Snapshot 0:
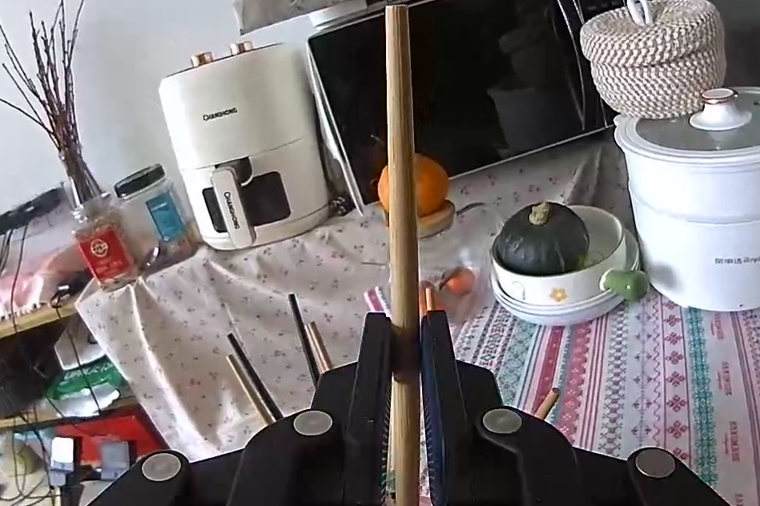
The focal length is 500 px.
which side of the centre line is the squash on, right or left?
right
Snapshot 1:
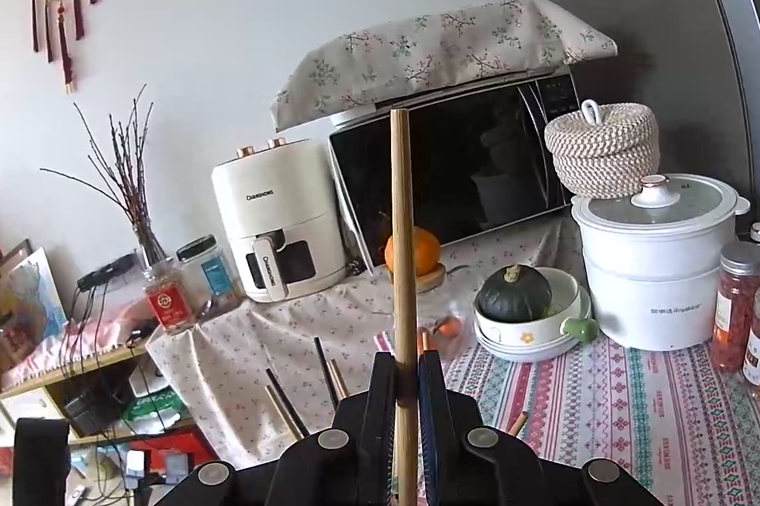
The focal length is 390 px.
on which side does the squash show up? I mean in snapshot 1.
right
